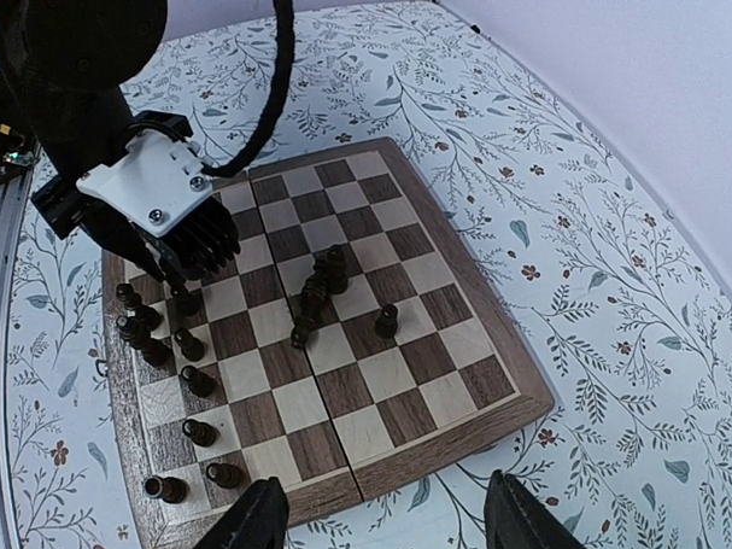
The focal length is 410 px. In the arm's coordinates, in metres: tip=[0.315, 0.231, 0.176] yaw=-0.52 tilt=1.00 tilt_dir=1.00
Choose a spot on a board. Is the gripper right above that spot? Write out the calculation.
Board: pixel (350, 416)
Where the gripper would land: (361, 509)
Offset right in the picture ≈ -0.007 m
Offset up in the picture ≈ 0.057 m
Picture right, in the arm's axes = (cos(yaw), sin(yaw)) = (cos(-0.52), sin(-0.52)) = (0.868, -0.497)
Picture up, in the arm's axes = (-sin(yaw), cos(yaw)) = (0.497, 0.868)
Move = offset right · picture right + offset up · picture up = -0.007 · (0.868, -0.497) + 0.057 · (0.497, 0.868) = (0.022, 0.053) m
Target = tip + move = (0.315, 0.231) + (0.022, 0.053) = (0.337, 0.284) m
Distance to move = √(0.022² + 0.053²) = 0.057 m
Lined up (within 0.02 m)? 0.057 ≥ 0.02, so no
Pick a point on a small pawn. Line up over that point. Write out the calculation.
Small pawn: pixel (192, 346)
Where the gripper would land: (361, 509)
Offset right in the picture ≈ -0.111 m
Offset up in the picture ≈ 0.094 m
Picture right, in the arm's axes = (cos(yaw), sin(yaw)) = (cos(-0.52), sin(-0.52)) = (0.868, -0.497)
Picture up, in the arm's axes = (-sin(yaw), cos(yaw)) = (0.497, 0.868)
Move = offset right · picture right + offset up · picture up = -0.111 · (0.868, -0.497) + 0.094 · (0.497, 0.868) = (-0.050, 0.137) m
Target = tip + move = (0.315, 0.231) + (-0.050, 0.137) = (0.265, 0.368) m
Distance to move = √((-0.050)² + 0.137²) = 0.146 m
Lined up before the move (within 0.02 m)? 0.146 ≥ 0.02, so no
